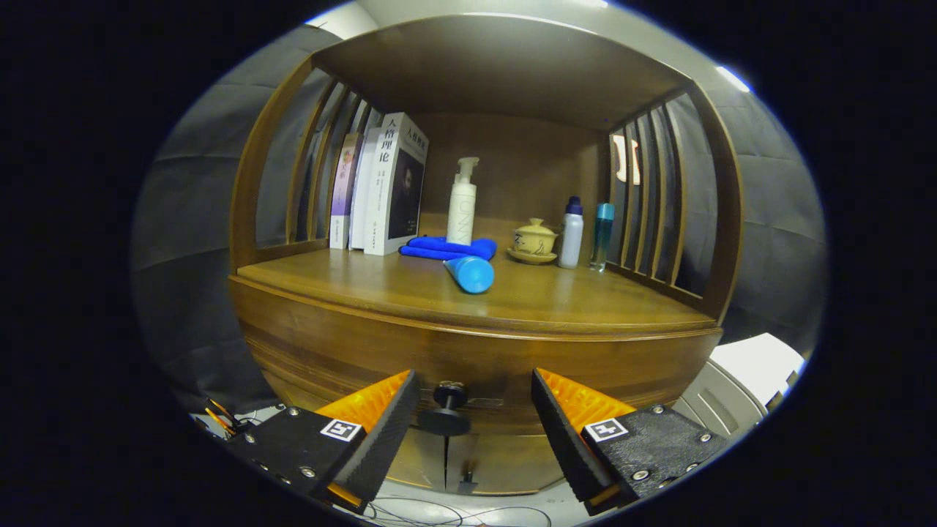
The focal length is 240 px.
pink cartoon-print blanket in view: no
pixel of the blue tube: (471, 274)
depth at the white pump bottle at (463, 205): 38 centimetres
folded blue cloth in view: yes
